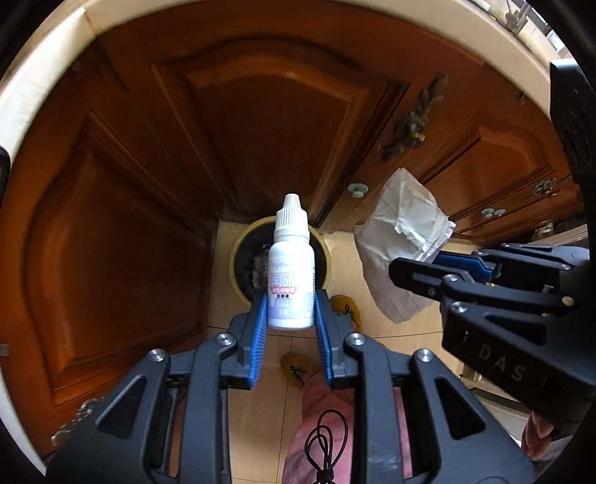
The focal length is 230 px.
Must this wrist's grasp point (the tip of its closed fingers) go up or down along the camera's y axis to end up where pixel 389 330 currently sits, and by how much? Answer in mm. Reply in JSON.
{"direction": "down", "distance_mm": 309}

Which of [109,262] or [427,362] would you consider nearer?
[427,362]

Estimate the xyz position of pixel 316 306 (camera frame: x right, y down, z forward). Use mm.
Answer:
(12, 36, 110)

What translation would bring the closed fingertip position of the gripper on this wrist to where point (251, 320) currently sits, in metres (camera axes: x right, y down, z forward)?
(-0.017, 0.002, -0.039)

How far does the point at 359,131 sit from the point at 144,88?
0.237 metres

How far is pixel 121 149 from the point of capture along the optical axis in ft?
0.640

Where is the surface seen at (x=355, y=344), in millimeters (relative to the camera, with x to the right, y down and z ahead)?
(23, 39, 73)

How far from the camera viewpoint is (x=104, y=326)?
0.182 metres

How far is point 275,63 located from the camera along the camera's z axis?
0.148 meters

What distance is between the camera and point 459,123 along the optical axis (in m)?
0.171

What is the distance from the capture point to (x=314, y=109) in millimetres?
204

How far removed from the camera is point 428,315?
0.738 m

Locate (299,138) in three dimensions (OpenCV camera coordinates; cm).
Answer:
(0.9, -11.7, 26.3)

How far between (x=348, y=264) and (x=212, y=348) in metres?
0.733

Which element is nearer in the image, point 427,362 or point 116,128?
point 427,362

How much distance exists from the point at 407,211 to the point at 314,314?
0.095m

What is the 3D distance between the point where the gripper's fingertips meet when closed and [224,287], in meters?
0.632

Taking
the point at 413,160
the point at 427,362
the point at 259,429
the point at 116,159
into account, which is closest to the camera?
the point at 427,362

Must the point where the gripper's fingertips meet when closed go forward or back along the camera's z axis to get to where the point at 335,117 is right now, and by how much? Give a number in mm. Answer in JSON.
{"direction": "forward", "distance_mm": 82}

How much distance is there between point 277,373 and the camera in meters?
0.694

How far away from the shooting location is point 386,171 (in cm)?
30.8

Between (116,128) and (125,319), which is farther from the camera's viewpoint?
(125,319)

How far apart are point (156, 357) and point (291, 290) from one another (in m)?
0.069

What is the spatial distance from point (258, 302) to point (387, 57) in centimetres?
18.8

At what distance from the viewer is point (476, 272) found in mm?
128

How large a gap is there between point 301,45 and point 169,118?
181mm

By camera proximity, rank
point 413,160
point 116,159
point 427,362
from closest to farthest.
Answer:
point 427,362, point 116,159, point 413,160
